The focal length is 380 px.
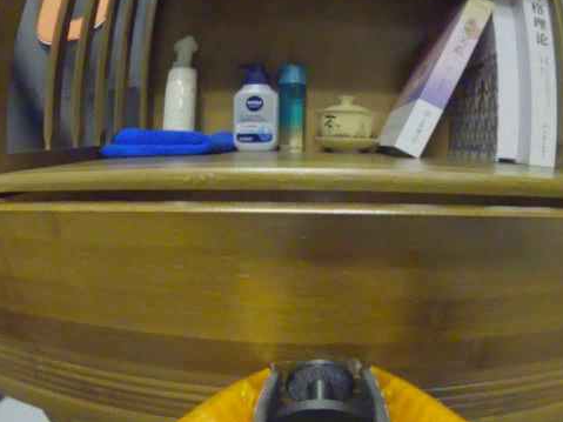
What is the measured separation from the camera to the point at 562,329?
12.5 centimetres

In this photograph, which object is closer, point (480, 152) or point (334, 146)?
point (480, 152)

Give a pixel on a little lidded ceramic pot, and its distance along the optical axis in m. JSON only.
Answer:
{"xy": [347, 124], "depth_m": 0.457}

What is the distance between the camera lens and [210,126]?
555 millimetres

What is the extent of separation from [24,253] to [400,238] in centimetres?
15.6

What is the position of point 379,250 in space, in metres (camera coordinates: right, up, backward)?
(0.033, -0.016, -0.127)

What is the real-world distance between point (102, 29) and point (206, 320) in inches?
17.06

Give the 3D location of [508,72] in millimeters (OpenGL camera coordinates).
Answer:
(247, 184, -340)

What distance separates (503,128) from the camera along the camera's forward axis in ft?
1.171

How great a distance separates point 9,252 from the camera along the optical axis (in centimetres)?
13.8

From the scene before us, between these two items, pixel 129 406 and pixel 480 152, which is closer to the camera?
pixel 129 406

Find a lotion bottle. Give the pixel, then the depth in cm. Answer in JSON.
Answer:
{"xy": [255, 115], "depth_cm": 50.0}

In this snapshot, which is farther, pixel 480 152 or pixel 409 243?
pixel 480 152

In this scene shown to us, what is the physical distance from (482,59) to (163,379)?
472mm

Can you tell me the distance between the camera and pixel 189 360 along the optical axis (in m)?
0.141

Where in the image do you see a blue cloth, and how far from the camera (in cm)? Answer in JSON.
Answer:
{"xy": [162, 142], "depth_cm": 41.7}

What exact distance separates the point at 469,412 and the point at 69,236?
193mm

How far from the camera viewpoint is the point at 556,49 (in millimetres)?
300

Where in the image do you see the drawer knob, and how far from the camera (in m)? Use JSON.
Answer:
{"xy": [319, 414], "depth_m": 0.096}

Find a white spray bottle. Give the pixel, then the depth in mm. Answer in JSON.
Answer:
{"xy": [180, 99], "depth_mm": 494}

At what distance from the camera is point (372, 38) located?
0.501 m

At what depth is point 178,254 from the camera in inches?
5.21
